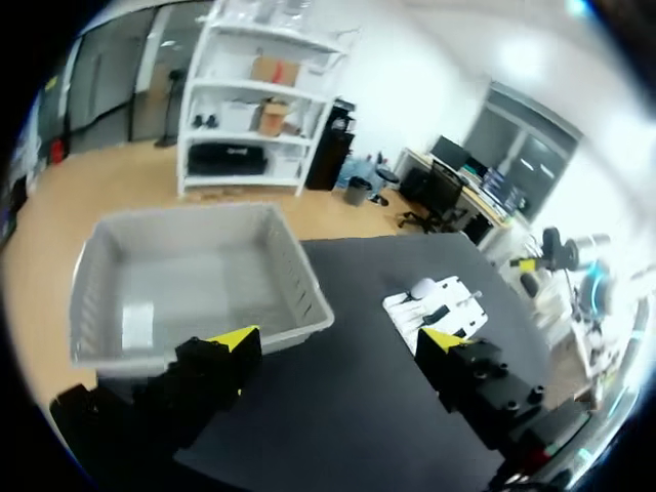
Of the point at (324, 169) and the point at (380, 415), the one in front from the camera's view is the point at (380, 415).
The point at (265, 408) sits 0.2 m from the camera.
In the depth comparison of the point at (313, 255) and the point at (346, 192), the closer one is the point at (313, 255).
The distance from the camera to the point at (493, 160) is 2.3 m.
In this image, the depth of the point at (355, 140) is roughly 2.3 m.
